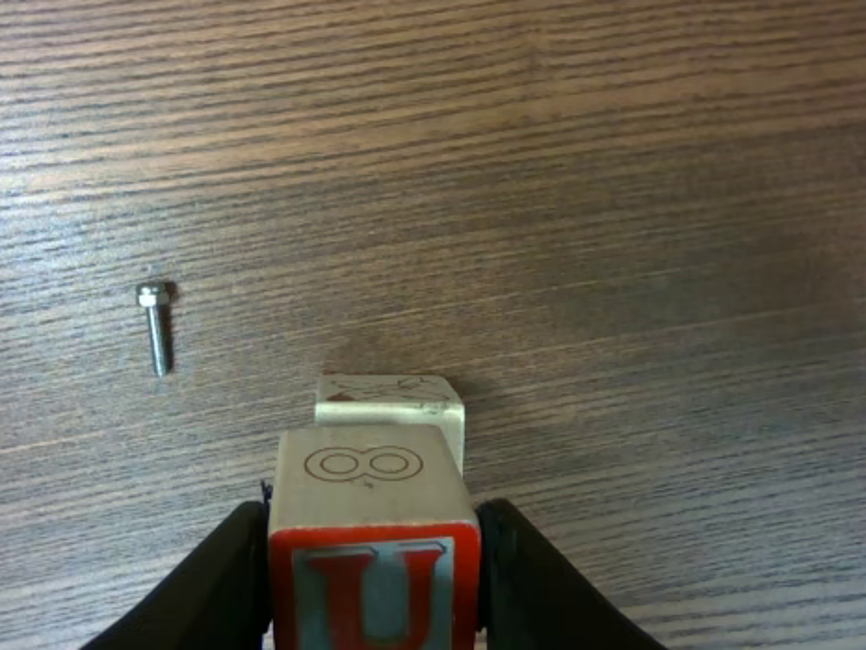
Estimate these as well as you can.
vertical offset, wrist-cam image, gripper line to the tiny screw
up by 0.016 m
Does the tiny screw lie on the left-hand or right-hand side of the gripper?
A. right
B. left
B
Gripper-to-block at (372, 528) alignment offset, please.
left by 0.000 m, then up by 0.011 m
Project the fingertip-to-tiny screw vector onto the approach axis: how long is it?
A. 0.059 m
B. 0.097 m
A
